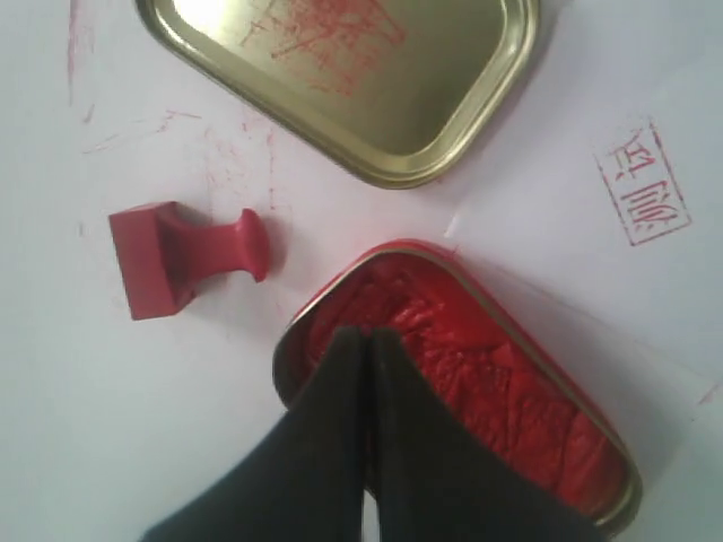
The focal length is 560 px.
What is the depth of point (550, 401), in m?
0.198
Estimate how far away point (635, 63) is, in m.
0.179
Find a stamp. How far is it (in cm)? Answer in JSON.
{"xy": [181, 256], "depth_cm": 21.0}
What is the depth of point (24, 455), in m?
0.263
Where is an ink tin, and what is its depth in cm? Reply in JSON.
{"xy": [486, 374], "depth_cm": 20.1}
